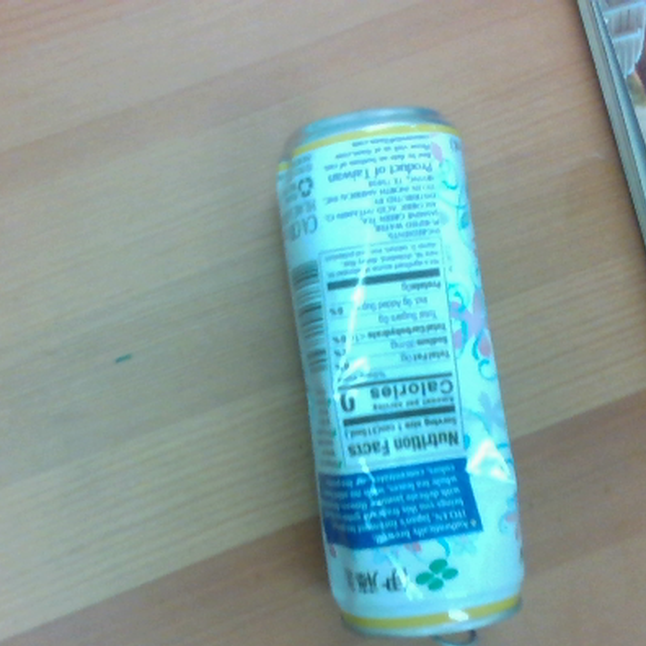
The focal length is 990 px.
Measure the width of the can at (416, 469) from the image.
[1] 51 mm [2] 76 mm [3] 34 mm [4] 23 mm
1

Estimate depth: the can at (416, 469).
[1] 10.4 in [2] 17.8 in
1

